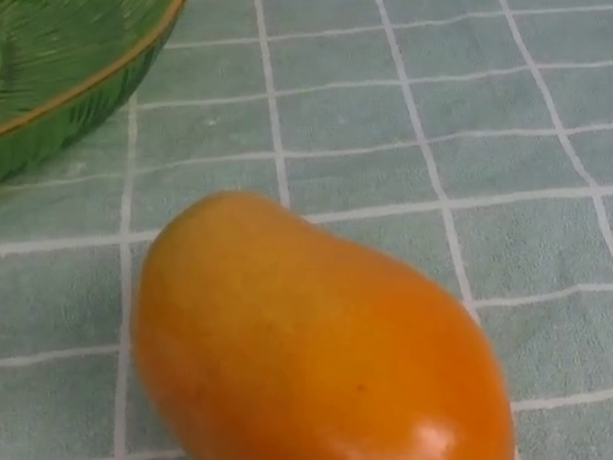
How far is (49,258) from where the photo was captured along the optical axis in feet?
1.095

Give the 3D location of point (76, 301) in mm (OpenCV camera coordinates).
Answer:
(-65, 21, 319)

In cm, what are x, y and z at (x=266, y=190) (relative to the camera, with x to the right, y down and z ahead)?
(-1.3, -1.2, 35.3)

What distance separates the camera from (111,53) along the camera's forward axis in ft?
1.318

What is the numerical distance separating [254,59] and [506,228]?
0.129 meters

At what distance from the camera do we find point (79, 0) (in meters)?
0.437

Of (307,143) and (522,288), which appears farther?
(307,143)

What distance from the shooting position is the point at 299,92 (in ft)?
1.298

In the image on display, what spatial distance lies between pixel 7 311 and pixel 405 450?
0.155 m

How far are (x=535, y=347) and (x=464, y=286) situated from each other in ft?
0.100

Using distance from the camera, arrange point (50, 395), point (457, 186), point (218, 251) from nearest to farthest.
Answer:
point (218, 251) < point (50, 395) < point (457, 186)

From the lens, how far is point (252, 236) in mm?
254

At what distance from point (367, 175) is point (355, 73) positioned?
6.1 cm

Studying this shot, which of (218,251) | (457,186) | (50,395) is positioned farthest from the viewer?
(457,186)

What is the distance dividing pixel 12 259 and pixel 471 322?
0.504 feet

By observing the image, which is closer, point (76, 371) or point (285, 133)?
point (76, 371)

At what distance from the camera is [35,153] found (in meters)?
0.350

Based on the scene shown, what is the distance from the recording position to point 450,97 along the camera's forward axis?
389mm

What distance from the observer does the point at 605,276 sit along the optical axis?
31.4 centimetres

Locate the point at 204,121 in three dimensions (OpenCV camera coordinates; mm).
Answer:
(-34, -37, 385)

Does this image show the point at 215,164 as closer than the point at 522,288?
No

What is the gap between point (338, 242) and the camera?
25.6 cm

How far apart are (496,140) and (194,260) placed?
0.492 feet
